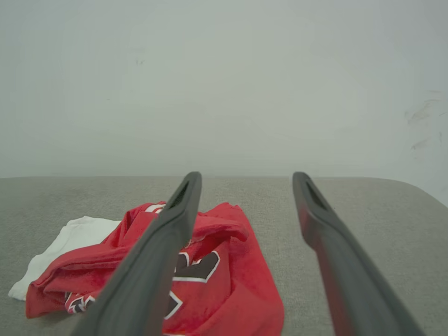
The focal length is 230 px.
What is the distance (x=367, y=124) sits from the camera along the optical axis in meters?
0.582

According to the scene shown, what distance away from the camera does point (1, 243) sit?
340 millimetres

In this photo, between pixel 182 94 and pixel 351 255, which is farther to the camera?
pixel 182 94

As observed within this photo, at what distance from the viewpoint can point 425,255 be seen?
0.267m

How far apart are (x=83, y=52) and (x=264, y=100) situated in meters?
0.496

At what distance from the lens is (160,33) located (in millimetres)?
575

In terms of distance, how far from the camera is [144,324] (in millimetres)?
58

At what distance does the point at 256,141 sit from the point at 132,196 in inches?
14.01

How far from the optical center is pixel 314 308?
22.2 centimetres

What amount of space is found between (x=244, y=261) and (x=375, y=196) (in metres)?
0.294

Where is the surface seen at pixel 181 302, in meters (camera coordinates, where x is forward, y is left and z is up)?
(0.183, 0.034, -0.106)

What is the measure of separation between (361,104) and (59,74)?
824mm

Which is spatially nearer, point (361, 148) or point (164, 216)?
point (164, 216)

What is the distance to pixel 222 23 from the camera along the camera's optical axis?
545 millimetres

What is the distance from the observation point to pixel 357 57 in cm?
52.7

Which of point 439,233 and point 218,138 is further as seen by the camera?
point 218,138

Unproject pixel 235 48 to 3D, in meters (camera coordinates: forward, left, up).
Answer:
(0.562, -0.028, 0.298)
